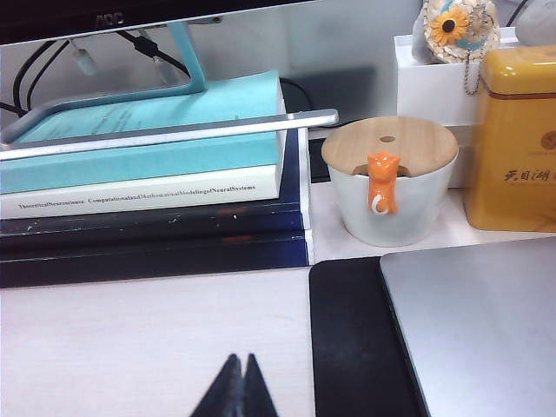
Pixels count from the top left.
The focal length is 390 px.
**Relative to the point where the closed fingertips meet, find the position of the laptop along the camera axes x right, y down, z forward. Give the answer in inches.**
5.0, 1.2, 5.5

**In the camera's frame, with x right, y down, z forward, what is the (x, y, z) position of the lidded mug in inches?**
2.9, -0.8, 10.7

